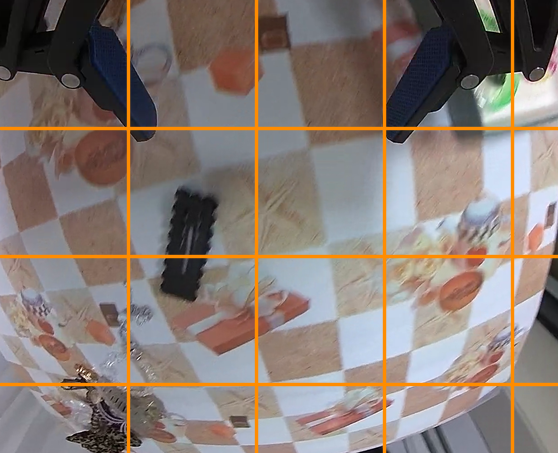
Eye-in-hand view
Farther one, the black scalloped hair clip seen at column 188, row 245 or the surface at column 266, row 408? the surface at column 266, row 408
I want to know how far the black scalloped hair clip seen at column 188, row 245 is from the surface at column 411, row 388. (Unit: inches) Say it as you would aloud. eleven inches
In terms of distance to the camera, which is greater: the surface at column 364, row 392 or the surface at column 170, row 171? the surface at column 364, row 392
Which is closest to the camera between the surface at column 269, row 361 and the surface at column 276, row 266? the surface at column 276, row 266
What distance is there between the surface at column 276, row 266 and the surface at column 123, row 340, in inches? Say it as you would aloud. six inches
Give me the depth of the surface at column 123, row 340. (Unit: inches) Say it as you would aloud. eight inches
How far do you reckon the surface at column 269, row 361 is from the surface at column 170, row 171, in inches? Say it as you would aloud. seven inches
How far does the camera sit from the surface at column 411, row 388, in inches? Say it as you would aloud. nine inches
